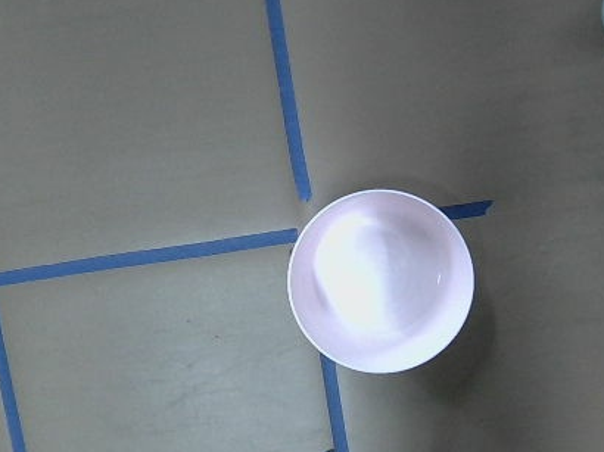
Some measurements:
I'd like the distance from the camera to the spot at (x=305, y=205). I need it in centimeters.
47.9 centimeters
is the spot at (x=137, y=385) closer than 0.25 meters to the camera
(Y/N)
N
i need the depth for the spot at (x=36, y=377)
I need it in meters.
0.510 meters
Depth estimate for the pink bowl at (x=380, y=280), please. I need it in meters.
0.474 meters
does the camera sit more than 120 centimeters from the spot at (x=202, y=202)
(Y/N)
N
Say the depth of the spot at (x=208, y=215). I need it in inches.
19.2 inches
